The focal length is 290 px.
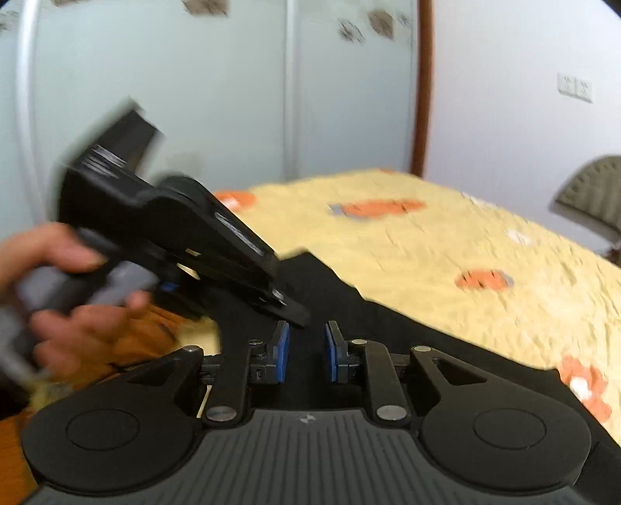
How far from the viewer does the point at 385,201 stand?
0.53 meters

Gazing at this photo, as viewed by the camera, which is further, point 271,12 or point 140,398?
point 271,12

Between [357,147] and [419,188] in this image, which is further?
[357,147]

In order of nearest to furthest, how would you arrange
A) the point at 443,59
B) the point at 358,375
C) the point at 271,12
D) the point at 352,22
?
the point at 358,375
the point at 271,12
the point at 352,22
the point at 443,59

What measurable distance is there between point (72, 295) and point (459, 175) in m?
1.52

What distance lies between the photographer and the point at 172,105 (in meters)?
0.59

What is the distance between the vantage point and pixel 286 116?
0.82 meters

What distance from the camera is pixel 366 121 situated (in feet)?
3.56

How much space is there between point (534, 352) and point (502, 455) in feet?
0.80

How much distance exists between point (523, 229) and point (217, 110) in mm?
788

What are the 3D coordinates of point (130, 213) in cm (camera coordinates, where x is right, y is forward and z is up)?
(-7.7, 10.8, 2.1)

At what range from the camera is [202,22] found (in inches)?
20.57

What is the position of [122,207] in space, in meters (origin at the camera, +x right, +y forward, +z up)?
(-0.080, 0.105, 0.023)

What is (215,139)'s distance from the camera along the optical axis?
0.71m

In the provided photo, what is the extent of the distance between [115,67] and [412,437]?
2.601 ft

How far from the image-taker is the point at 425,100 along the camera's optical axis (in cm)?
121.5

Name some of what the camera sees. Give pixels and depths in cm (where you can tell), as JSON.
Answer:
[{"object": "pale wardrobe", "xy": [194, 97], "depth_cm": 61.9}, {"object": "pants", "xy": [349, 330]}]

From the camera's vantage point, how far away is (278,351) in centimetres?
10.0
